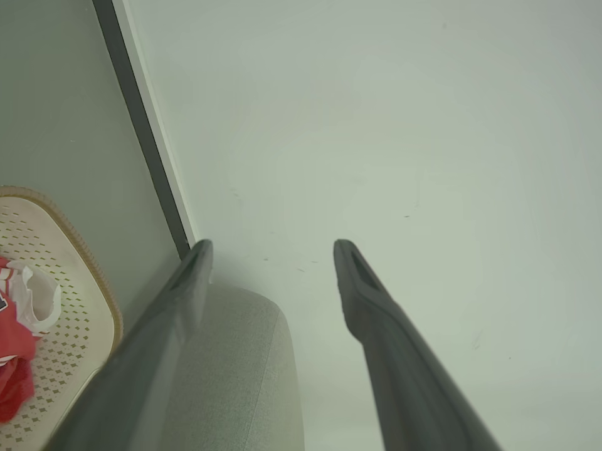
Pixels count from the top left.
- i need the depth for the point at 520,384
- ~94.8 centimetres
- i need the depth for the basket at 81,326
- ~42.0 centimetres
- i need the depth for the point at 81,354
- ~40.5 centimetres
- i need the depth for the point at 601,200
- ~62.4 centimetres
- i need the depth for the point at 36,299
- ~36.3 centimetres
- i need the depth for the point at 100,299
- ~40.3 centimetres
